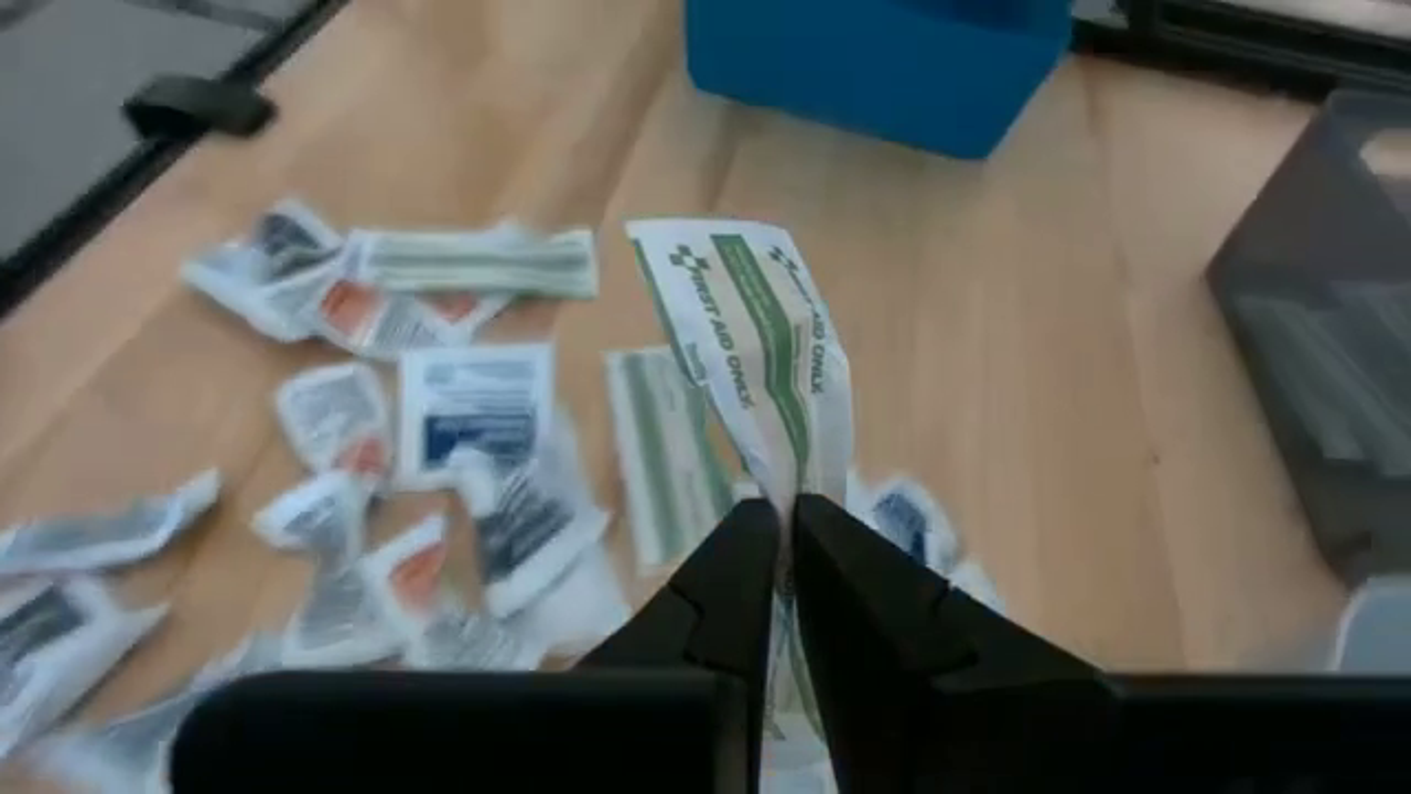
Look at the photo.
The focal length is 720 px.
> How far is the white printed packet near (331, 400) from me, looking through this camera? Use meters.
About 0.242 m.
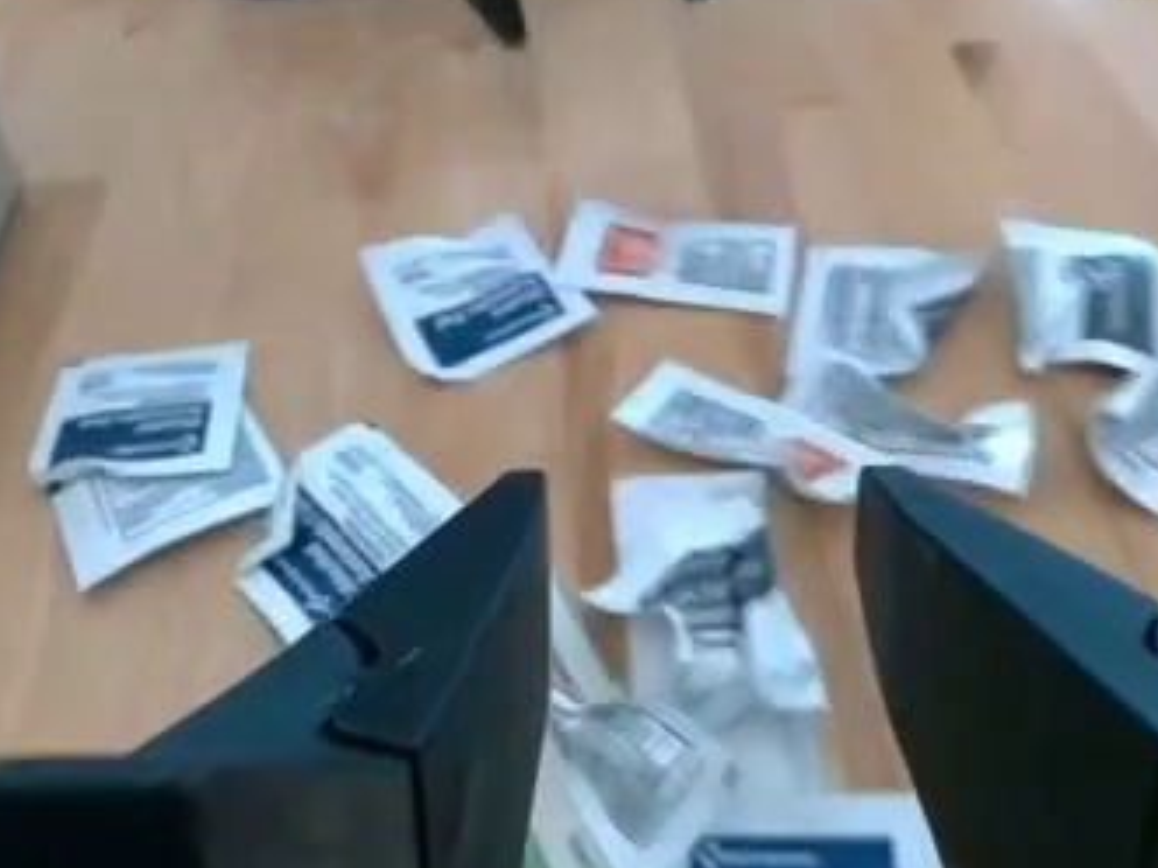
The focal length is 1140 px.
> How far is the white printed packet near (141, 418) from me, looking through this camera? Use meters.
About 0.282 m.
